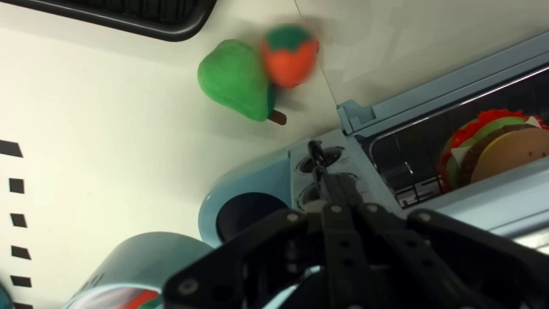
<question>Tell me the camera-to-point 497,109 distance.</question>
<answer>about 31 cm</answer>
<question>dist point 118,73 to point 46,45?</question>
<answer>about 8 cm</answer>
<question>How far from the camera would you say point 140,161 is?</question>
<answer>about 37 cm</answer>
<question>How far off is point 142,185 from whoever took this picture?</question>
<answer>about 38 cm</answer>
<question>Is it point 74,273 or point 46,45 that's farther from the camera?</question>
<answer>point 74,273</answer>
